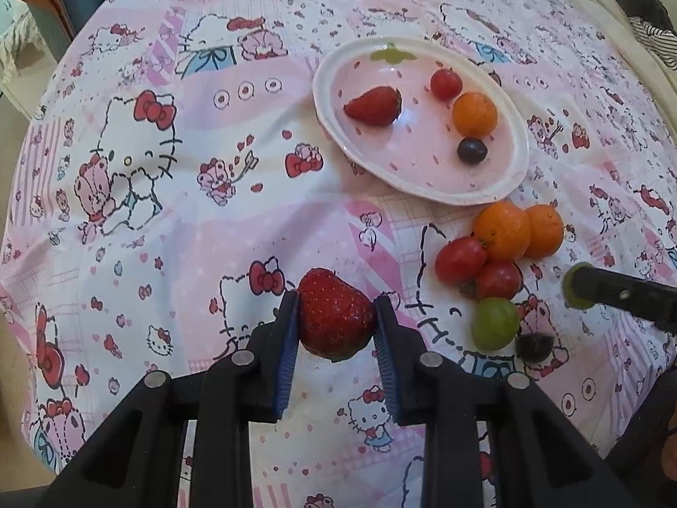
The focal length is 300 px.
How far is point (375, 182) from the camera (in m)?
0.210
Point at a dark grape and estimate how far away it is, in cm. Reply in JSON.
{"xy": [470, 151], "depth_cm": 22.3}
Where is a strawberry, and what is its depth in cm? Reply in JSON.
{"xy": [337, 317], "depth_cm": 10.1}
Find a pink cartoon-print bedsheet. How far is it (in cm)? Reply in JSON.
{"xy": [180, 185], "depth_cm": 19.5}
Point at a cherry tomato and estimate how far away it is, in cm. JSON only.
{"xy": [459, 261], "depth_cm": 17.6}
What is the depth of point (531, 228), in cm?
18.3
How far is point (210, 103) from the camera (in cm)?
21.2
